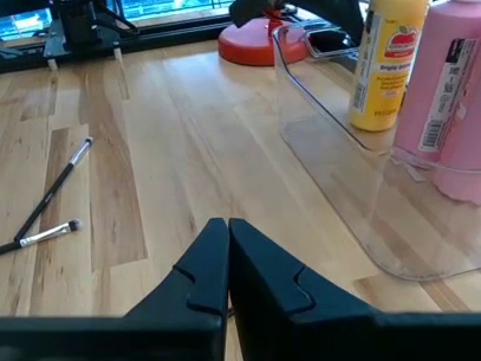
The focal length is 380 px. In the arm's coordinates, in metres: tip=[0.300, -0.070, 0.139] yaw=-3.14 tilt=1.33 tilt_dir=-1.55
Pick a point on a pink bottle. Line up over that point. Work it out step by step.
Pink bottle: pixel (462, 15)
Spot straight below the gripper: below the picture
Error right in the picture ≈ 0.183 m
Error up in the picture ≈ 0.210 m
Picture right, in the arm's axes = (cos(yaw), sin(yaw)) = (cos(-3.14), sin(-3.14)) = (-1.000, -0.002)
Picture up, in the arm's axes = (-sin(yaw), cos(yaw)) = (0.002, -1.000)
Move = error right × picture right + error up × picture up = 0.183 × (-1.000, -0.002) + 0.210 × (0.002, -1.000) = (-0.183, -0.210) m
Target = tip + move = (0.300, -0.070) + (-0.183, -0.210) = (0.117, -0.280) m
Length of the move = √((-0.183)² + (-0.210)²) = 0.279 m
Lined up before moving (within 0.02 m)? 0.279 ≥ 0.02, so no
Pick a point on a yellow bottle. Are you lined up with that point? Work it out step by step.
Yellow bottle: pixel (398, 0)
Spot straight below the gripper: below the picture
Error right in the picture ≈ 0.162 m
Error up in the picture ≈ 0.267 m
Picture right, in the arm's axes = (cos(yaw), sin(yaw)) = (cos(-3.14), sin(-3.14)) = (-1.000, -0.002)
Picture up, in the arm's axes = (-sin(yaw), cos(yaw)) = (0.002, -1.000)
Move = error right × picture right + error up × picture up = 0.162 × (-1.000, -0.002) + 0.267 × (0.002, -1.000) = (-0.161, -0.267) m
Target = tip + move = (0.300, -0.070) + (-0.161, -0.267) = (0.139, -0.337) m
Length of the move = √((-0.161)² + (-0.267)²) = 0.312 m
Lined up (within 0.02 m)? 0.312 ≥ 0.02, so no
